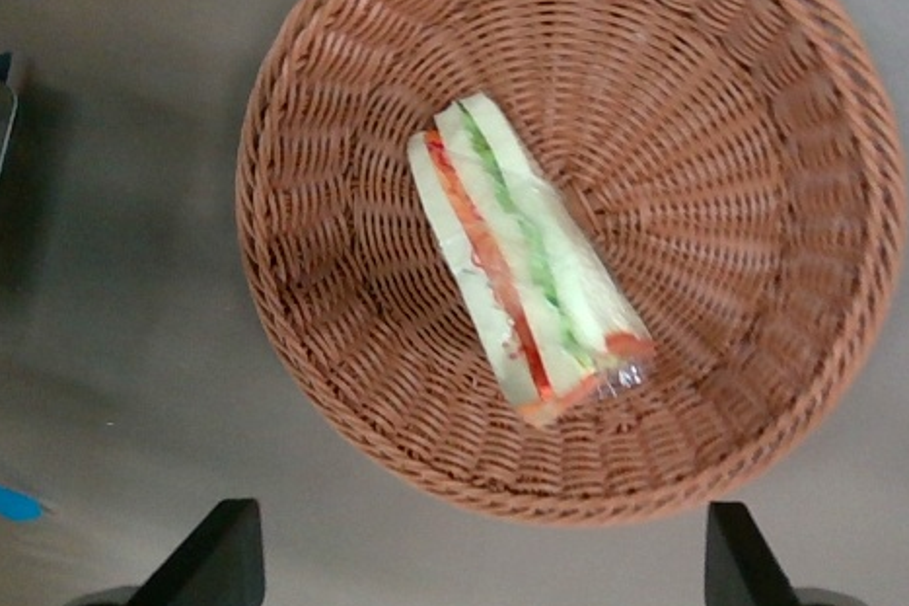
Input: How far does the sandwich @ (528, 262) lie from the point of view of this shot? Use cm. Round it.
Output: 30 cm
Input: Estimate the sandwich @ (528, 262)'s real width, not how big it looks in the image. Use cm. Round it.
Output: 5 cm
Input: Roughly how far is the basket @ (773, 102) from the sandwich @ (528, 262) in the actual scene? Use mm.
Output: 141 mm
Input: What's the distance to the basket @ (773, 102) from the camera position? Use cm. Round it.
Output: 34 cm
